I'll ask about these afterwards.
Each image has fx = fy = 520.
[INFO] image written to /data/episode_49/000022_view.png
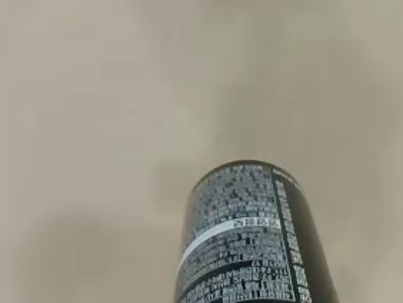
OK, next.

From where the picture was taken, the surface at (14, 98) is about 13.7 inches away.
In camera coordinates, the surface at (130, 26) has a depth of 13.3 inches.
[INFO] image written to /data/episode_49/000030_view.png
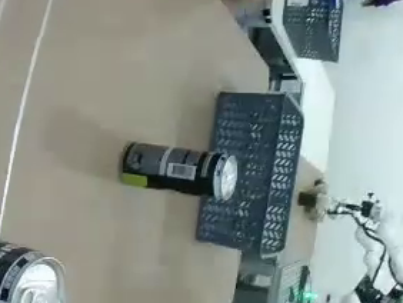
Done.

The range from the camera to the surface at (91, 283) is 24.2 inches.
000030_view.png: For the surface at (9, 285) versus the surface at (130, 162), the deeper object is the surface at (130, 162).
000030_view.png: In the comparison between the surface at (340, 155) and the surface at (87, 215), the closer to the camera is the surface at (87, 215).
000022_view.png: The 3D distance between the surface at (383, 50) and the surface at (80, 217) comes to 9.3 inches.
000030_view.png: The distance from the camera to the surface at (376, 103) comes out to 178.8 inches.
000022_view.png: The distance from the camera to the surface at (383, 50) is 13.0 inches.
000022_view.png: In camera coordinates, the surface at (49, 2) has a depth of 13.3 inches.
